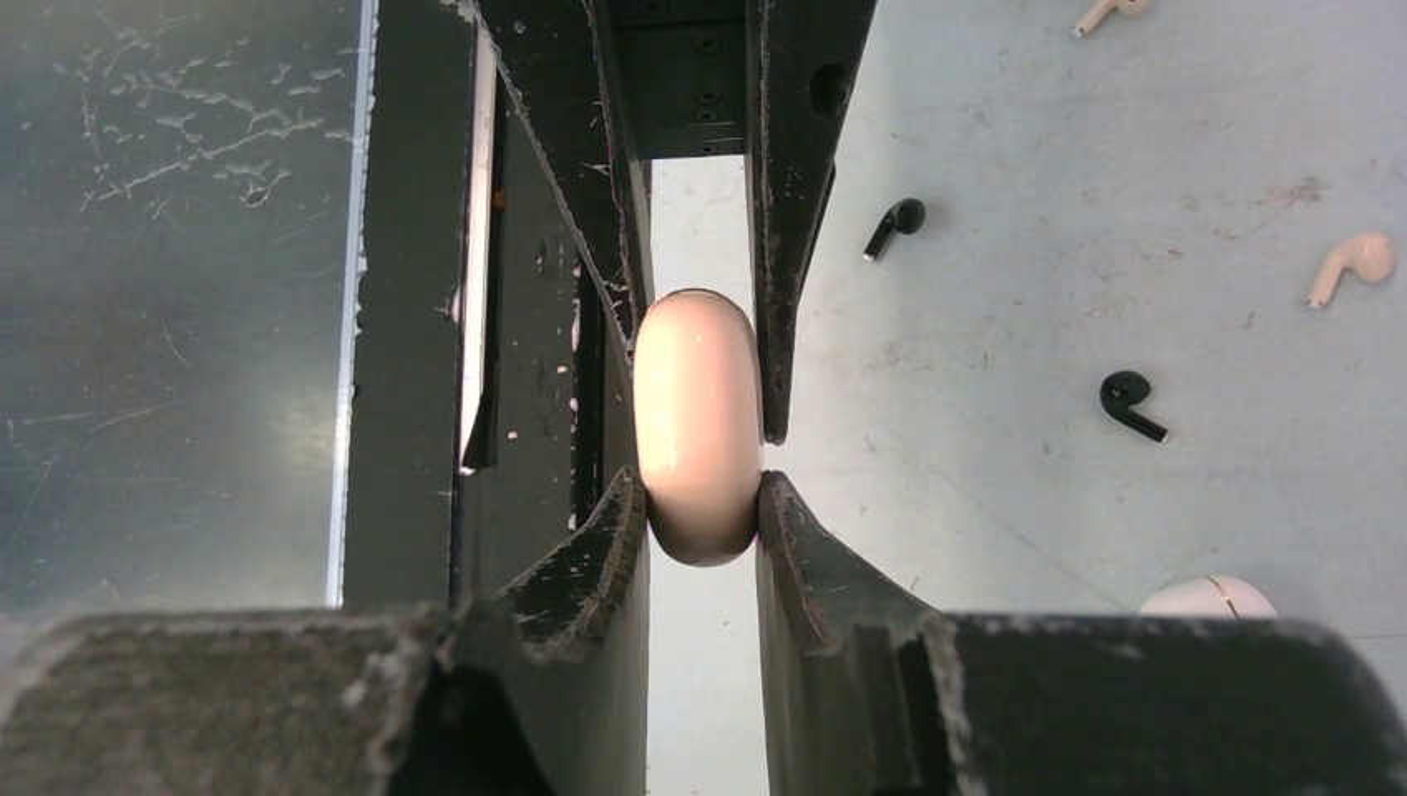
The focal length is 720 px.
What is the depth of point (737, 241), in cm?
32.4
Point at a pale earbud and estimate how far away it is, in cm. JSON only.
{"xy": [1364, 256], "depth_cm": 26.0}
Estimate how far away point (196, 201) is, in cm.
39.1
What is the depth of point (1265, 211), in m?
0.277
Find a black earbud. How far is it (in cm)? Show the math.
Location: (901, 223)
Endpoints: (866, 245), (923, 205)
Apparent size = √((923 − 866)² + (245 − 205)²) = 70 px
Actual size ≈ 2.8 cm
Depth = focal length × actual size ÷ apparent size = 720 × 2.8 ÷ 70 = 28.8 cm
